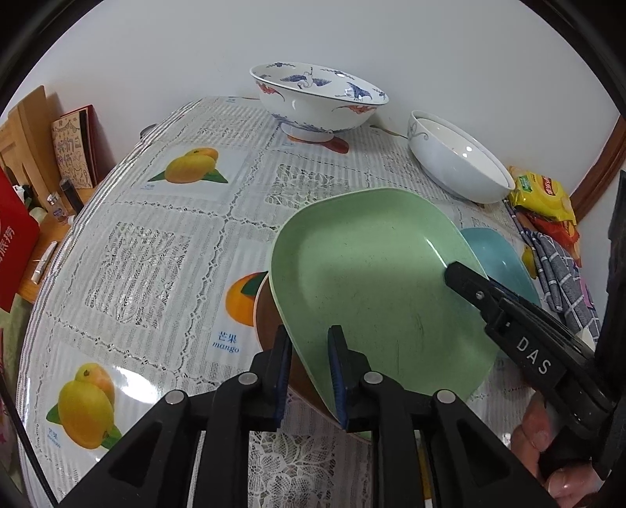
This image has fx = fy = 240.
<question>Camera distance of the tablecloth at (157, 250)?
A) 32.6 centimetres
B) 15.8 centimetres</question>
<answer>B)</answer>
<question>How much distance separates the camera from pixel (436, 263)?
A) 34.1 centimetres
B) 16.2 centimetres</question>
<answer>B)</answer>
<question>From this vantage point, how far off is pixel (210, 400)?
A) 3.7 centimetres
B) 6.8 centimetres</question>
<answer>B)</answer>
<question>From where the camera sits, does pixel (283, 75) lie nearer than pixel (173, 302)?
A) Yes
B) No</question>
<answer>B)</answer>
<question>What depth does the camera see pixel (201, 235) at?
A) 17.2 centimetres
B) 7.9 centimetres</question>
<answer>A)</answer>
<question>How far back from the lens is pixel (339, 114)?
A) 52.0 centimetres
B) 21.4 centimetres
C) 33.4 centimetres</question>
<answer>B)</answer>
